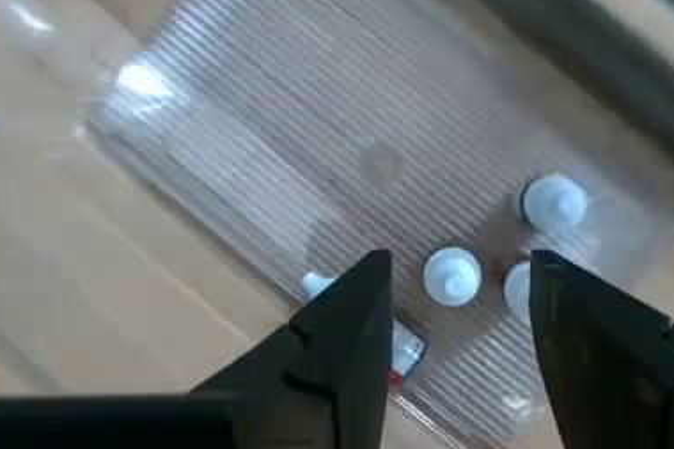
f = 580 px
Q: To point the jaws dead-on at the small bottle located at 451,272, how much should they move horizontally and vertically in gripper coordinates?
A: 0.6 cm to the right, then 5.3 cm down.
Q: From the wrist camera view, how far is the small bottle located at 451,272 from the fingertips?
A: 10.5 cm.
